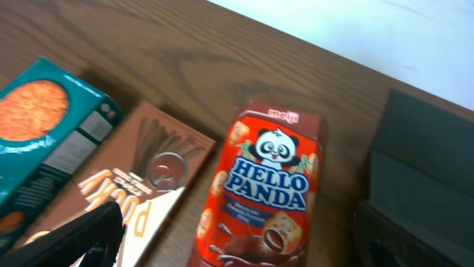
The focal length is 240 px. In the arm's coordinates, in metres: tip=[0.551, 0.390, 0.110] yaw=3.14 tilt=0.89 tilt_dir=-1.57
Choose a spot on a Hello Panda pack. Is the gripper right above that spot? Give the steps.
Hello Panda pack: pixel (252, 232)
Going straight down, the gripper lands at: (234, 233)
Offset right in the picture ≈ 0.012 m
Offset up in the picture ≈ 0.001 m
Picture right, in the arm's axes = (cos(yaw), sin(yaw)) = (cos(3.14), sin(3.14)) = (-1.000, 0.002)
Picture up, in the arm's axes = (-sin(yaw), cos(yaw)) = (-0.002, -1.000)
Move = offset right × picture right + offset up × picture up = 0.012 × (-1.000, 0.002) + 0.001 × (-0.002, -1.000) = (-0.012, -0.001) m
Target = tip + move = (0.551, 0.390) + (-0.012, -0.001) = (0.539, 0.389) m
Length of the move = √((-0.012)² + (-0.001)²) = 0.012 m
Lined up (within 0.02 m)? 0.012 < 0.02, so yes
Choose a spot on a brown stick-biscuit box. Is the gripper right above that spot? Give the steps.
Brown stick-biscuit box: pixel (138, 173)
Going straight down, the gripper lands at: (234, 233)
Offset right in the picture ≈ -0.076 m
Offset up in the picture ≈ 0.044 m
Picture right, in the arm's axes = (cos(yaw), sin(yaw)) = (cos(3.14), sin(3.14)) = (-1.000, 0.002)
Picture up, in the arm's axes = (-sin(yaw), cos(yaw)) = (-0.002, -1.000)
Move = offset right × picture right + offset up × picture up = -0.076 × (-1.000, 0.002) + 0.044 × (-0.002, -1.000) = (0.076, -0.044) m
Target = tip + move = (0.551, 0.390) + (0.076, -0.044) = (0.627, 0.346) m
Length of the move = √(0.076² + (-0.044)²) = 0.088 m
Lined up (within 0.02 m)? 0.088 ≥ 0.02, so no
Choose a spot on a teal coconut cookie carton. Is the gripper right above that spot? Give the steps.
Teal coconut cookie carton: pixel (60, 116)
Going straight down, the gripper lands at: (234, 233)
Offset right in the picture ≈ -0.141 m
Offset up in the picture ≈ 0.086 m
Picture right, in the arm's axes = (cos(yaw), sin(yaw)) = (cos(3.14), sin(3.14)) = (-1.000, 0.002)
Picture up, in the arm's axes = (-sin(yaw), cos(yaw)) = (-0.002, -1.000)
Move = offset right × picture right + offset up × picture up = -0.141 × (-1.000, 0.002) + 0.086 × (-0.002, -1.000) = (0.141, -0.086) m
Target = tip + move = (0.551, 0.390) + (0.141, -0.086) = (0.692, 0.304) m
Length of the move = √(0.141² + (-0.086)²) = 0.165 m
Lined up (within 0.02 m)? 0.165 ≥ 0.02, so no
